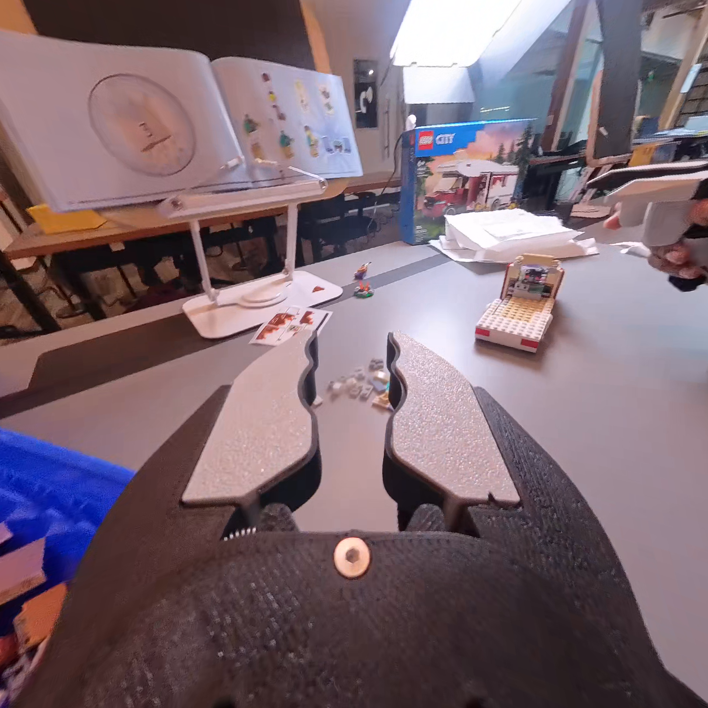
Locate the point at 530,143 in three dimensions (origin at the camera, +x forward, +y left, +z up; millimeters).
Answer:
(631, -374, 448)

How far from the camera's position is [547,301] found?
0.372m

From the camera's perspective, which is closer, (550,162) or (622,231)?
(622,231)

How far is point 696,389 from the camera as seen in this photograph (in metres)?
0.266

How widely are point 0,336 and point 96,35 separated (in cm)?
243.9

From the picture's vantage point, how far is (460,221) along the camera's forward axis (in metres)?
0.614

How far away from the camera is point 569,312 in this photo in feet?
1.286

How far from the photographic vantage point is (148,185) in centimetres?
30.0

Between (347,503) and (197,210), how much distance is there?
33.4cm

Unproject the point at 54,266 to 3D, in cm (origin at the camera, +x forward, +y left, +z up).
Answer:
(151.4, 152.5, 44.4)

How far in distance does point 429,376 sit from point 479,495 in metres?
0.041

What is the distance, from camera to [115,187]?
0.286 meters

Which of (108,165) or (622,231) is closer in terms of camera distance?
(108,165)

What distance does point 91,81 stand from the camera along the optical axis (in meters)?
0.265

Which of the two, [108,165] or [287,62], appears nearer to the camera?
[108,165]

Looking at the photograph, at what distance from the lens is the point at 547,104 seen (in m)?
4.463

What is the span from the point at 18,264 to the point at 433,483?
481.7cm

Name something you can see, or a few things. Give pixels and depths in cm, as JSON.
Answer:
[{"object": "grey table", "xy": [574, 421], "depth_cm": 24.4}]
